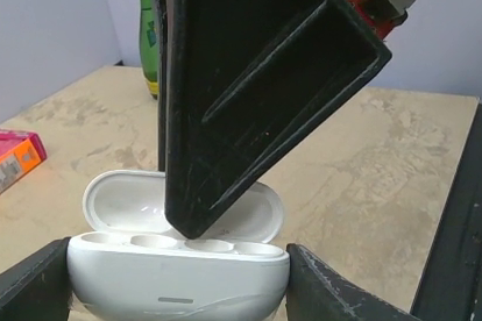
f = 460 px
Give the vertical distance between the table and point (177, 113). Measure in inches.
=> 9.7
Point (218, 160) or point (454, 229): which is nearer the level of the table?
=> point (454, 229)
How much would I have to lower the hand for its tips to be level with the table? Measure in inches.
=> 7.9
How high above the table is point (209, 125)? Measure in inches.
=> 9.4
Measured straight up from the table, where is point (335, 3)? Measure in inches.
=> 10.5
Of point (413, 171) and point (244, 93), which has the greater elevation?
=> point (244, 93)
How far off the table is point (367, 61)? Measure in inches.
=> 9.9
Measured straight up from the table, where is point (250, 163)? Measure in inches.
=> 8.9
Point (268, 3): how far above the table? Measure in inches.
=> 10.6
